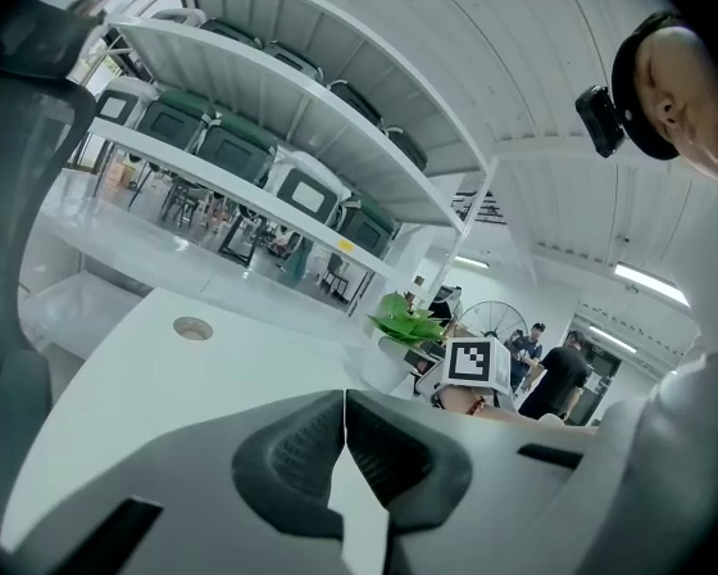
[request] How far away from the viewer does the point at (176, 394) sit (mm)?
[reply] 127 mm.
[request] Please tell me the depth of the point at (403, 130) as seen from the camera. [mm]
[reply] 793 mm.
[request] Tell me how far into the scene the point at (171, 361) sits, measured from the camera. [mm]
[reply] 154 mm.
[request] Depth to the point at (504, 166), please. [mm]
[reply] 1837 mm.
[request] i need the depth for the point at (369, 381)
[mm]
[reply] 359 mm.
[request] Looking at this photo, what's the depth of the point at (360, 306) (mm)?
[reply] 1554 mm.
